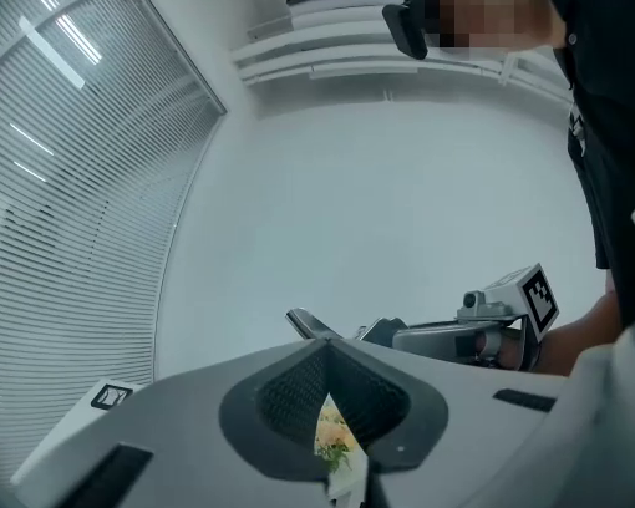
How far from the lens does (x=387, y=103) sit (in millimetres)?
1106

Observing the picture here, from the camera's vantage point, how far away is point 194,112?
0.833m

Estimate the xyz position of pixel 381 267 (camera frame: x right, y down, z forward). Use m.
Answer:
(0.303, 0.064, 0.857)

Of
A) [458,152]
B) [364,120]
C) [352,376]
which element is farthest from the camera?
[364,120]

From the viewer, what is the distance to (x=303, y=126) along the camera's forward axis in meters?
1.201

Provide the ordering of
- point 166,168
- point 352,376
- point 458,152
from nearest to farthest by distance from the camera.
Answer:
point 352,376, point 166,168, point 458,152

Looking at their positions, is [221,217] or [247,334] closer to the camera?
[247,334]

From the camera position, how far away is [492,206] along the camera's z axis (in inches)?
30.73

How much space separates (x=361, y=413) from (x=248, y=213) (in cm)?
116.7

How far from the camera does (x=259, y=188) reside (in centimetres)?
113.6

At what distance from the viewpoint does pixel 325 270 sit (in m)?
0.914

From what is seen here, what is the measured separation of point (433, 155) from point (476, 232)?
0.532 metres

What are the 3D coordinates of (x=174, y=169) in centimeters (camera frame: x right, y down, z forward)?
(-75.6, -43.0, 81.7)

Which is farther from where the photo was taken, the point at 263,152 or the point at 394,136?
the point at 263,152

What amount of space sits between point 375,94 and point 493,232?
1324mm

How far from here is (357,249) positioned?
0.903 metres

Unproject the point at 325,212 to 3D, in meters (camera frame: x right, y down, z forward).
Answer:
(0.042, -0.224, 0.991)

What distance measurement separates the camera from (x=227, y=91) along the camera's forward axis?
987 millimetres

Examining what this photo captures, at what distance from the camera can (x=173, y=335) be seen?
83.2cm

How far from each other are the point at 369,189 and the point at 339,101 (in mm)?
882

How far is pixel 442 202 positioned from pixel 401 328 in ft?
3.121

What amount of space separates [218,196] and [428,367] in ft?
4.471
